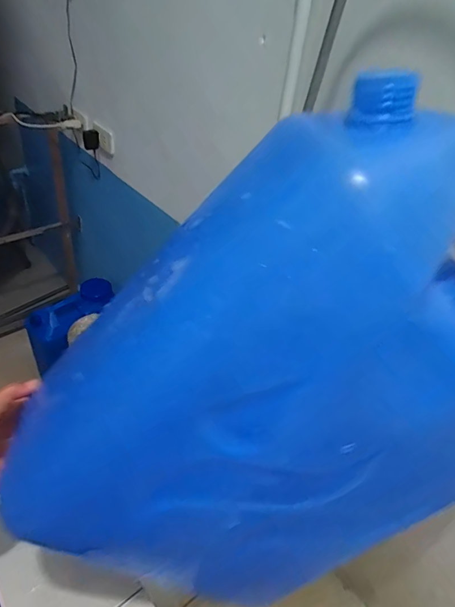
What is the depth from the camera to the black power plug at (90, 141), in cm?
125.1
